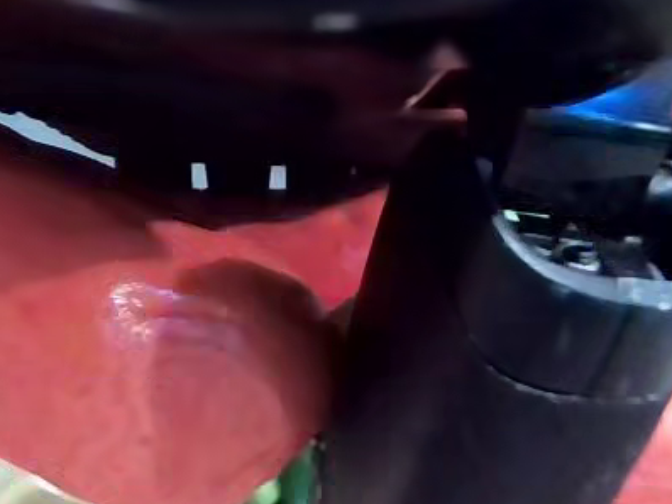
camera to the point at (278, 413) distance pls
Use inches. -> 2.7 inches
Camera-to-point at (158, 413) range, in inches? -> 2.5 inches
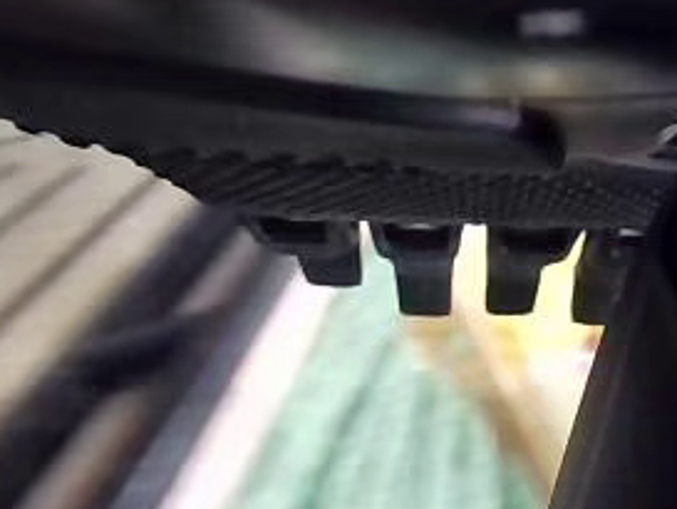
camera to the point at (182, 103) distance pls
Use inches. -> 2.2 inches
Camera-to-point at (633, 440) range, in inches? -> 2.2 inches
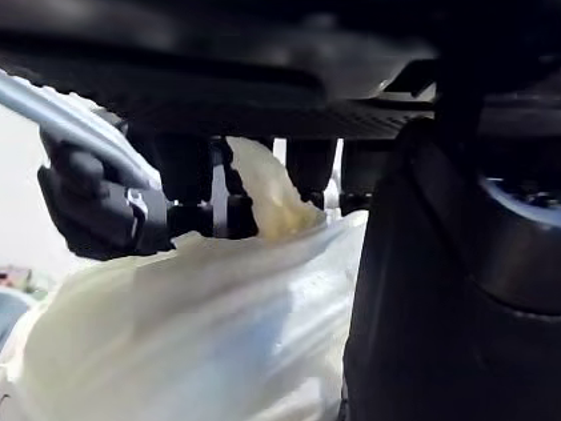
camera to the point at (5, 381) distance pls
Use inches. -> 3.8 inches
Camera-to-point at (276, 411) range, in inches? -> 3.5 inches
